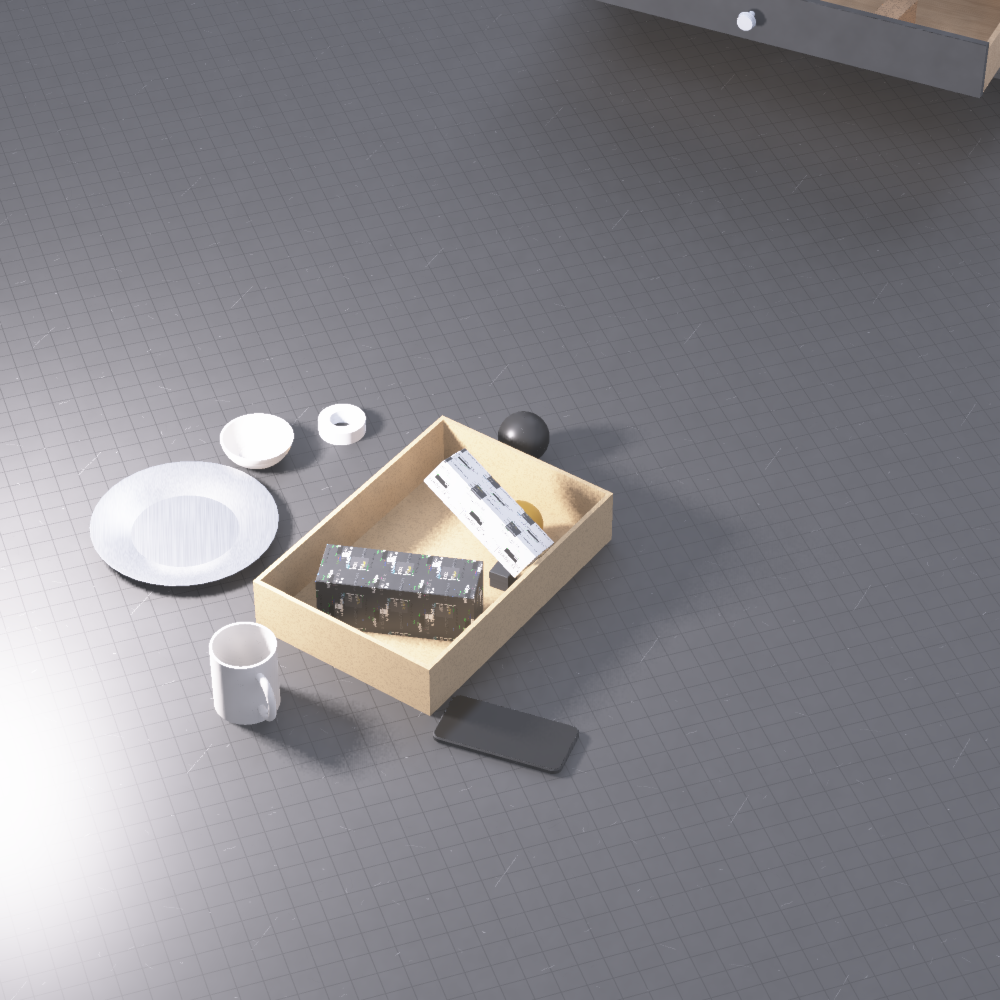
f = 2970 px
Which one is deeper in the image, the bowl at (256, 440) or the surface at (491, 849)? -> bowl at (256, 440)
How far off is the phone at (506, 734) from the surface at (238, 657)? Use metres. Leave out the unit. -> 0.33
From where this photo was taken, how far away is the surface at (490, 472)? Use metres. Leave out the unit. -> 3.75
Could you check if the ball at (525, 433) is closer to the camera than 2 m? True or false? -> False
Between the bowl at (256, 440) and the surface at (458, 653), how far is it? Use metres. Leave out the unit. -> 0.52
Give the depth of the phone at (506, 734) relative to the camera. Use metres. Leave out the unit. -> 3.42
